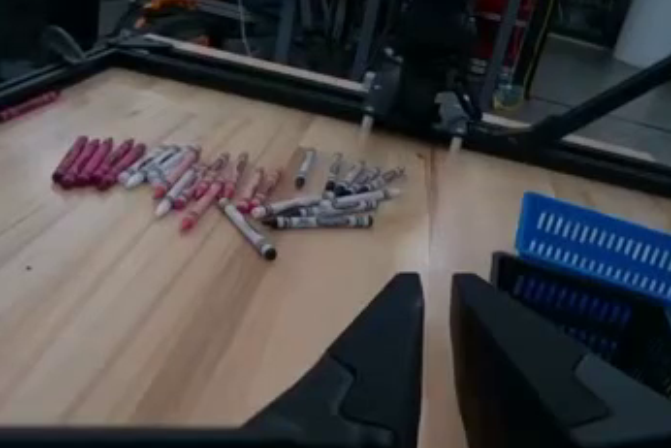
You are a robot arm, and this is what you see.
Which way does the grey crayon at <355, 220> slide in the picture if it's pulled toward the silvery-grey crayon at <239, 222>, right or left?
Left.

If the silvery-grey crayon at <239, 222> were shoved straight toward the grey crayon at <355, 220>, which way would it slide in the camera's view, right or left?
Right.

